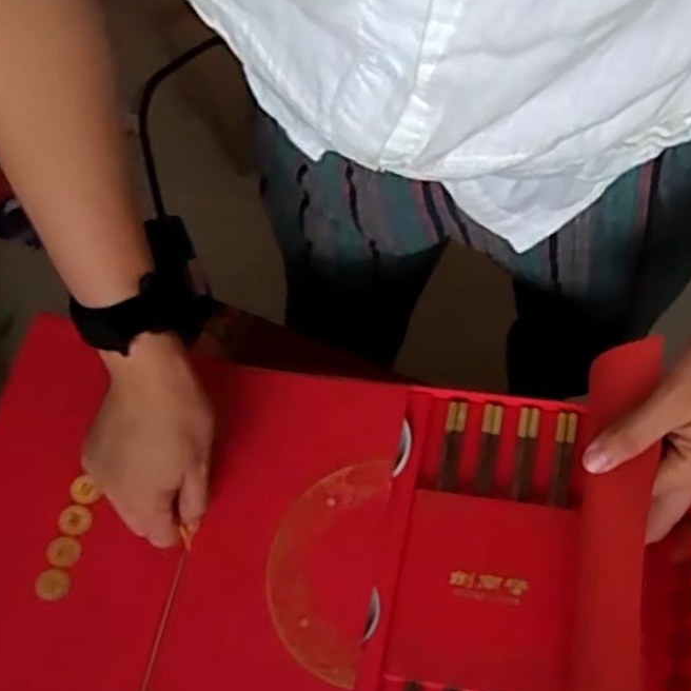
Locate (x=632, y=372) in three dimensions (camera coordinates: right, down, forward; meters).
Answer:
(0.163, 0.015, 0.408)

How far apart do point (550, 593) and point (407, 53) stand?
361 millimetres

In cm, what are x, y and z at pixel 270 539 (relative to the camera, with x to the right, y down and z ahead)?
(-5.3, 13.9, 52.7)

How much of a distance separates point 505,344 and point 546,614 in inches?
23.37

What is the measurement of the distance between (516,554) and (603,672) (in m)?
0.139

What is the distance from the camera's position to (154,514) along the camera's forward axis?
0.484 m

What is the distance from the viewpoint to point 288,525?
0.527m

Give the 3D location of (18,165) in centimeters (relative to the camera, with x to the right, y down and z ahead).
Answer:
(-16.2, -8.8, 40.5)

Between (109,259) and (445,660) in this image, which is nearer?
(109,259)

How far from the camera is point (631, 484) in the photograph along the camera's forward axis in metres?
0.373

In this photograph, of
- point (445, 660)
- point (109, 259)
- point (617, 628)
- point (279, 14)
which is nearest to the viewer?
point (279, 14)

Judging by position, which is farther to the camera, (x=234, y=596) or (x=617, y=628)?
(x=234, y=596)

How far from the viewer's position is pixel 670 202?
488mm

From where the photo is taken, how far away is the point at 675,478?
376 mm

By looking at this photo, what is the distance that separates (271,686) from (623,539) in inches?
10.41

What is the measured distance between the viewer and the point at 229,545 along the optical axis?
531mm

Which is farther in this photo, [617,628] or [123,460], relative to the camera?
[123,460]

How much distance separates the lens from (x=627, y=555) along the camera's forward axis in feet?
1.154

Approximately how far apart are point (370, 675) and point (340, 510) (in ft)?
0.374

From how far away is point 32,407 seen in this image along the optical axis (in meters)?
0.566

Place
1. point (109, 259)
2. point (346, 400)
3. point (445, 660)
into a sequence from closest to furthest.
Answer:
point (109, 259), point (445, 660), point (346, 400)

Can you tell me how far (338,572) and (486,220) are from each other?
25.5cm

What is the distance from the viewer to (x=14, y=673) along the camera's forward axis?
49.2 centimetres
